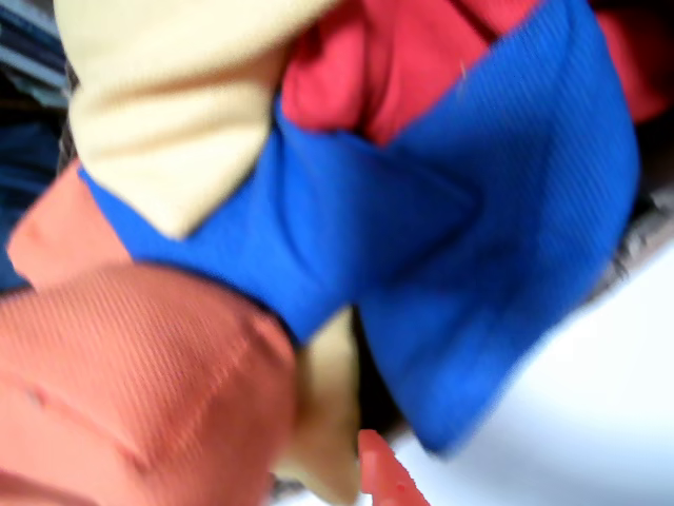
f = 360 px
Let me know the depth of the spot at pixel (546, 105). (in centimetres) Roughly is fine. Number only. 14
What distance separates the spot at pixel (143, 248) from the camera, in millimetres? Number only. 184
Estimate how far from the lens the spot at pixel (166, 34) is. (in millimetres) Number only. 135
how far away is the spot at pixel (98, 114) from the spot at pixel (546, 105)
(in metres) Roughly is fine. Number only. 0.18
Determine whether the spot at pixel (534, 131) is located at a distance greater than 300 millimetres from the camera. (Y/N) N
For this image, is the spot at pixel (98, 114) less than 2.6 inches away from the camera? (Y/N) N
